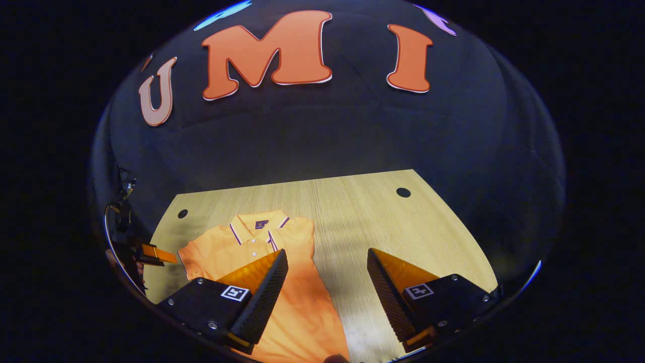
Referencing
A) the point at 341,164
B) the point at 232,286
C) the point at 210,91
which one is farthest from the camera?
the point at 341,164

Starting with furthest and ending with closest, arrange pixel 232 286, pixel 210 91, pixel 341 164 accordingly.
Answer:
pixel 341 164 > pixel 210 91 > pixel 232 286

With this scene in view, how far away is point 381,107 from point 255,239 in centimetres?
51.9

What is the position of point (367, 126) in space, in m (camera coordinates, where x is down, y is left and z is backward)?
(-0.191, -0.127, -0.423)

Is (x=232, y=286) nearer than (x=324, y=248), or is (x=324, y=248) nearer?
(x=232, y=286)

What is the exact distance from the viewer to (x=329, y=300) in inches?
9.24

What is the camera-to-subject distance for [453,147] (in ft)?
1.587

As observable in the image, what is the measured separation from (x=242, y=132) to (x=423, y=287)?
494 millimetres

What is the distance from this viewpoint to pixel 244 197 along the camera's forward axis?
0.520 metres

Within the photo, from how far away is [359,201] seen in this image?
484 millimetres

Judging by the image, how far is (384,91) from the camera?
339 mm

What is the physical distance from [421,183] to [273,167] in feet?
1.758

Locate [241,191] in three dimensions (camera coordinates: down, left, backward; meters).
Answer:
(0.026, 0.303, -0.545)

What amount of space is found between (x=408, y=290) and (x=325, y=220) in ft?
1.227

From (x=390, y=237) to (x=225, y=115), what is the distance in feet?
1.847

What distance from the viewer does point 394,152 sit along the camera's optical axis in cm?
50.6

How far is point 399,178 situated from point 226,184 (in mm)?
657

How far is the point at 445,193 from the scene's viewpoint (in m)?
0.635

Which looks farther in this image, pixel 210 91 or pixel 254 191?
pixel 254 191

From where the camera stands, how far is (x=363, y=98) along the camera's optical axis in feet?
1.161

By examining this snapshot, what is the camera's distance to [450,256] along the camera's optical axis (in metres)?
0.274

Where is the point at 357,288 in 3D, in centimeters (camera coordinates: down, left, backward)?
(23.2, -6.7, -25.8)

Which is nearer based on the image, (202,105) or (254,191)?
(202,105)
